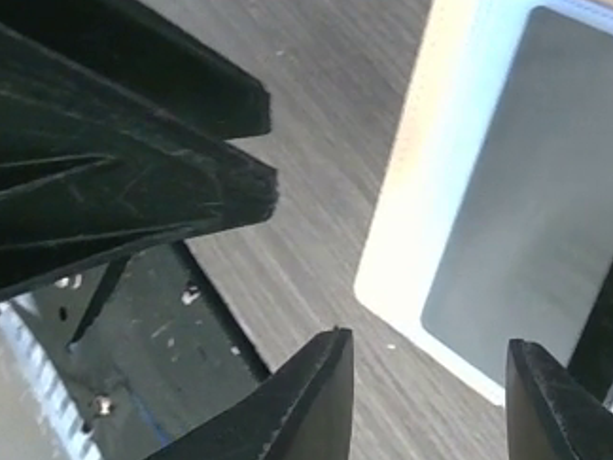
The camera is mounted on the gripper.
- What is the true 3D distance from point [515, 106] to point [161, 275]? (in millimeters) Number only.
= 168
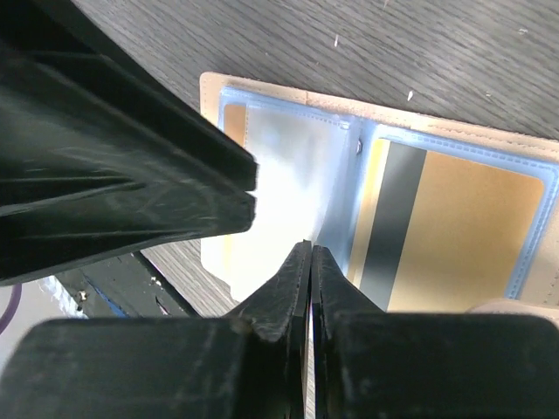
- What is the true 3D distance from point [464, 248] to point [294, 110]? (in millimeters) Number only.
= 81
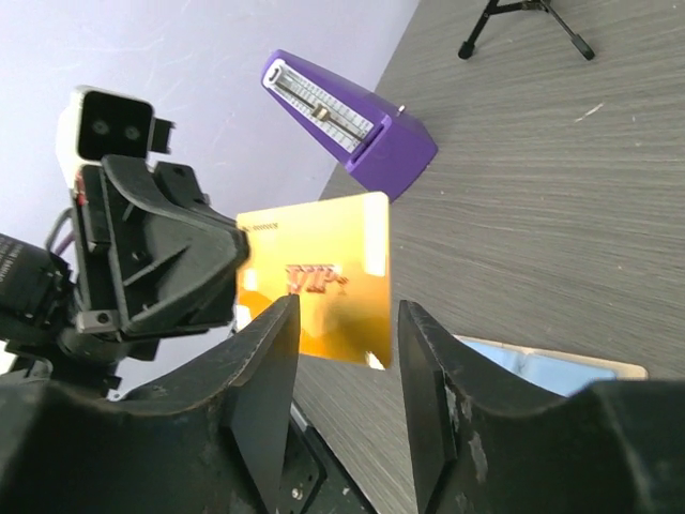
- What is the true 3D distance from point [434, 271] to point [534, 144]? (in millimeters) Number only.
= 147
